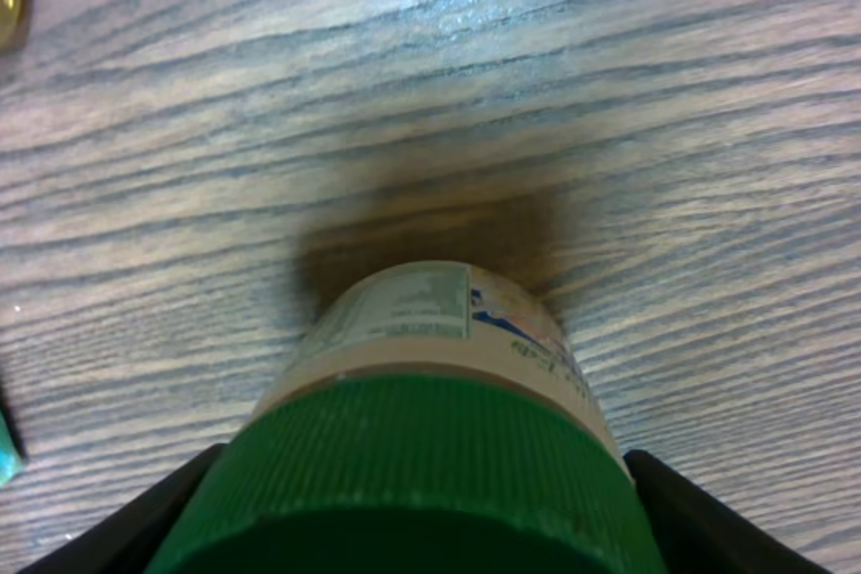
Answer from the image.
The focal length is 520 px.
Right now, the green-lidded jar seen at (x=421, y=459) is 40 millimetres from the gripper tips.
